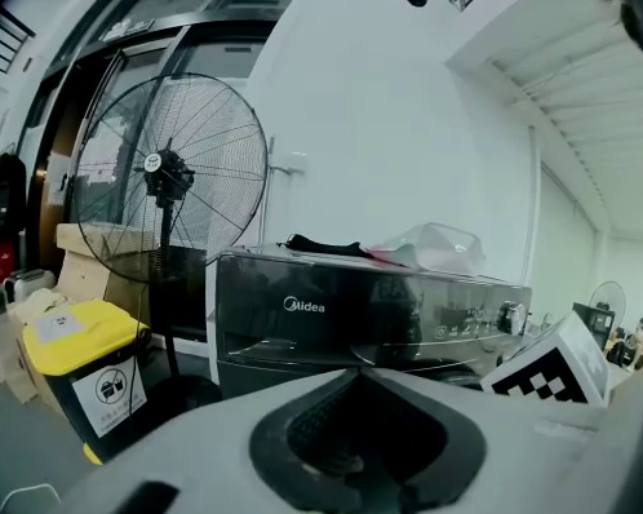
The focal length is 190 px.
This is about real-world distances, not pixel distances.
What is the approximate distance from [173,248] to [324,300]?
4.488 feet

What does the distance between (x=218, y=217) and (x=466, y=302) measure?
0.989 meters

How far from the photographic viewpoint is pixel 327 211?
0.950 meters

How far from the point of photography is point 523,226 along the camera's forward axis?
1110mm

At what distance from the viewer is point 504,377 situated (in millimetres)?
76

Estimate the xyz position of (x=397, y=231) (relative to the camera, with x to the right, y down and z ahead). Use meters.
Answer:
(0.402, -0.141, 0.993)

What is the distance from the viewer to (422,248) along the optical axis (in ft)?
0.960

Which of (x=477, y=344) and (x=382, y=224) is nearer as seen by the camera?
(x=477, y=344)

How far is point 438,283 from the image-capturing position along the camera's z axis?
0.223m

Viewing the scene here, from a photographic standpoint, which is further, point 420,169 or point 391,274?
point 420,169

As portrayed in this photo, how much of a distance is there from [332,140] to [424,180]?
1.798ft

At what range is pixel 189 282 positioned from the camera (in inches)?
47.23

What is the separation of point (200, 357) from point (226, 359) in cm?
132.6

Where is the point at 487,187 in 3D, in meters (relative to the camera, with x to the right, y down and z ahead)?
(1.120, -0.513, 1.032)

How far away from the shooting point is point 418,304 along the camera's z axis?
0.220 metres

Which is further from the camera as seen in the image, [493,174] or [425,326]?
[493,174]

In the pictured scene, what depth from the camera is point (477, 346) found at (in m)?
0.239
